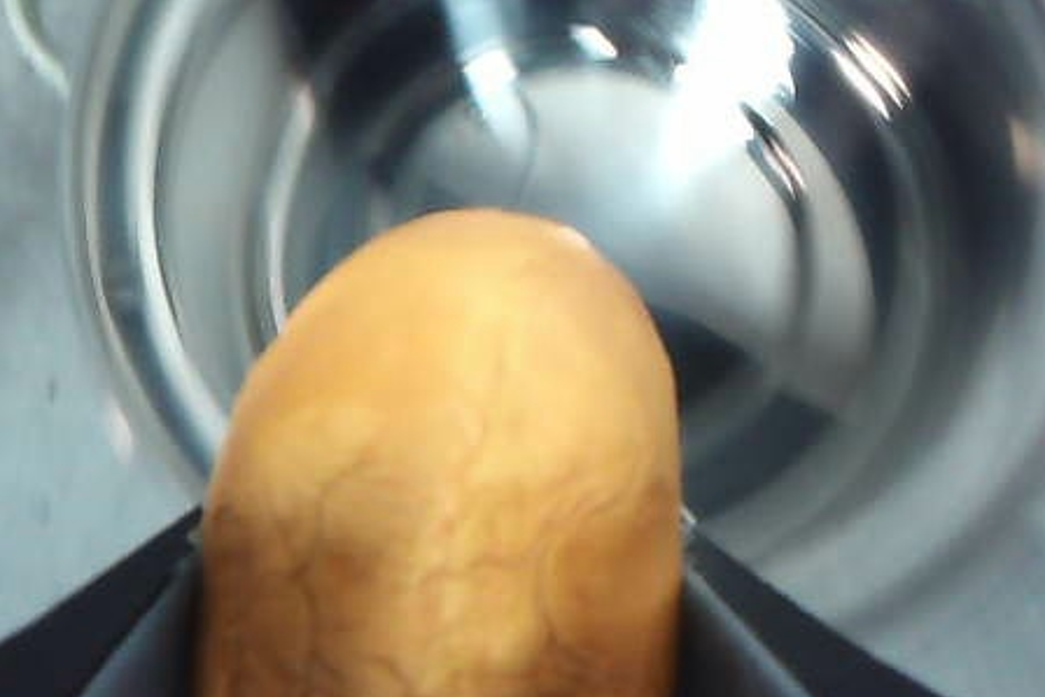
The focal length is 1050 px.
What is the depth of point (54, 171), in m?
0.396
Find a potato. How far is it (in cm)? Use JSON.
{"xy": [444, 502], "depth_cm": 9.3}
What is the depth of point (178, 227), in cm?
27.2
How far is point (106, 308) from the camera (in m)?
0.247
